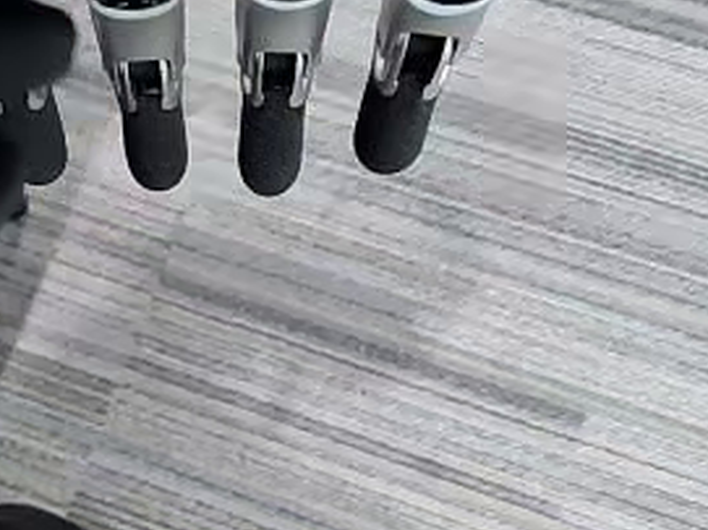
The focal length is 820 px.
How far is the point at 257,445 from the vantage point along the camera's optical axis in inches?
24.11

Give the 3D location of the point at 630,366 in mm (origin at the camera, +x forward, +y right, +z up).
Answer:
(678, 206, -80)

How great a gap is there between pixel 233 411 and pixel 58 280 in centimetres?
17.5

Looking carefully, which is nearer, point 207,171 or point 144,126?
point 144,126

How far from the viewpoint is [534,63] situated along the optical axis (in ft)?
2.463

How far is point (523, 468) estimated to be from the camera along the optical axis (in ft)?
2.096

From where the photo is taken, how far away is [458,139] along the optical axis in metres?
0.718

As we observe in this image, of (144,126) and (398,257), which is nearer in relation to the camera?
(144,126)

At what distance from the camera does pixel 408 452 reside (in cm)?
62.9

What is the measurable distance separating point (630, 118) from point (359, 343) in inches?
11.50

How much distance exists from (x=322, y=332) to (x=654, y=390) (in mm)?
252

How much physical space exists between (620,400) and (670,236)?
5.53 inches

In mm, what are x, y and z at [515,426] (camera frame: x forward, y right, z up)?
(649, 120, -124)

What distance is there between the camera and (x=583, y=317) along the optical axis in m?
0.685

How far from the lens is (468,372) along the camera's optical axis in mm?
657

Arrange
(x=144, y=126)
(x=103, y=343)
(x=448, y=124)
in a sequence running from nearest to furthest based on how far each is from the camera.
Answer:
(x=144, y=126) → (x=103, y=343) → (x=448, y=124)

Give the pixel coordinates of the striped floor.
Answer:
(651, 489)

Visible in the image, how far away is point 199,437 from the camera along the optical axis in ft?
1.991
